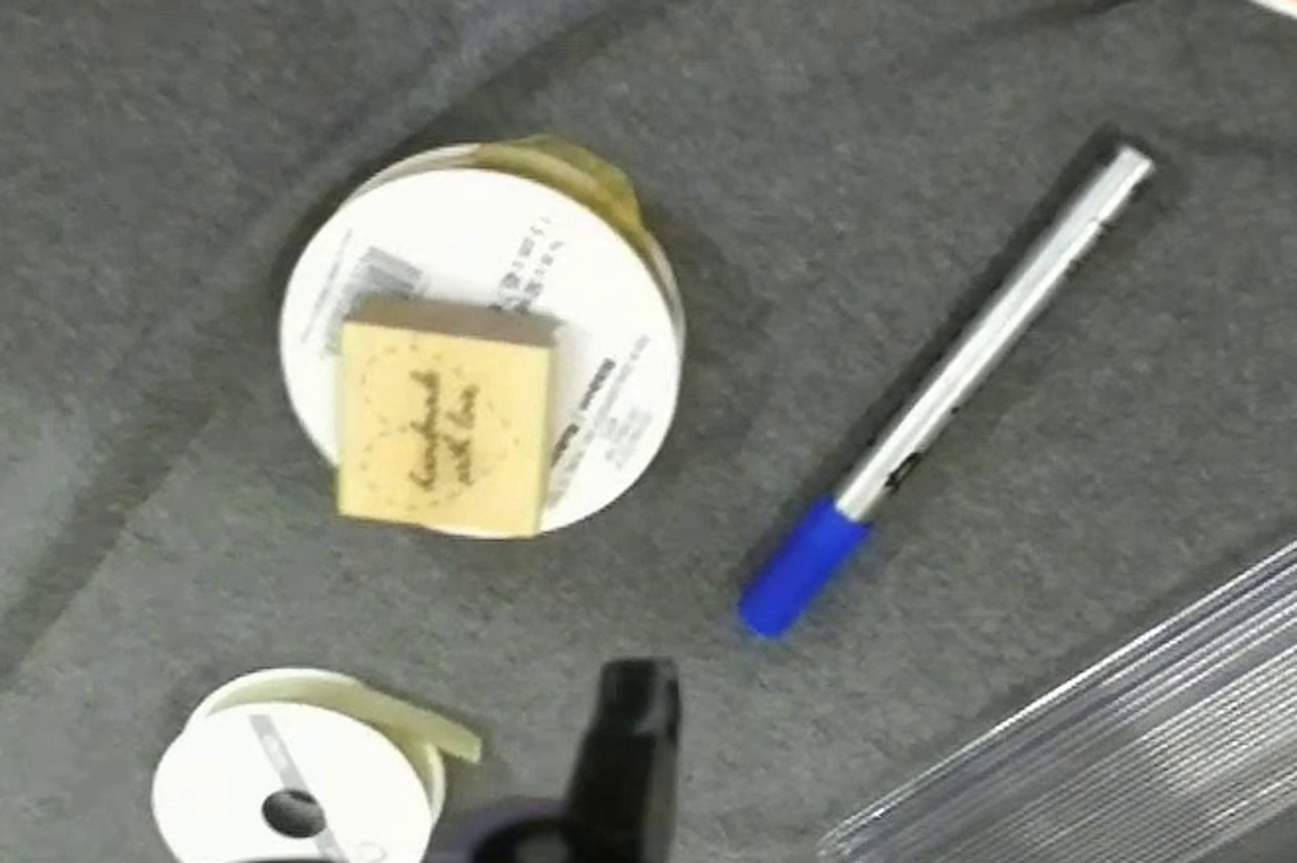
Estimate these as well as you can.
need width of the wooden block
Answer in centimeters.
Answer: Approximately 5.0 cm.
Which is the more faraway one, the wooden block or the blue cap at [827, 536]?
Answer: The blue cap.
